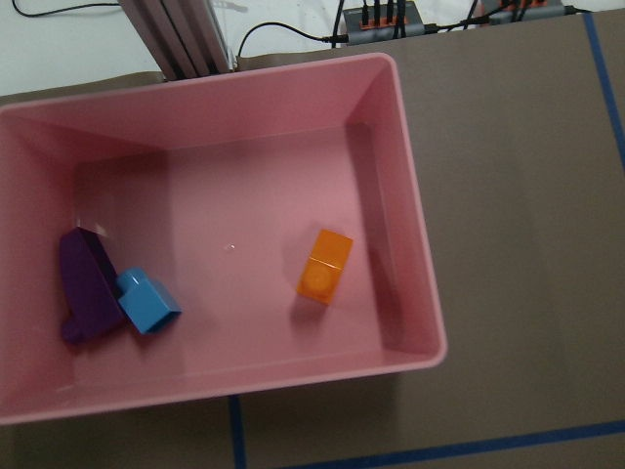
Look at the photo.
Q: Which side of the orange block at <322, 273> needs a block so the small light blue block at <146, 300> can't slide sideways into it, right or left, from the camera's view?
A: left
Q: After an up-down flip of the picture, where would the orange block at <322, 273> sit relative to the small light blue block at <146, 300>: left or right?
A: right
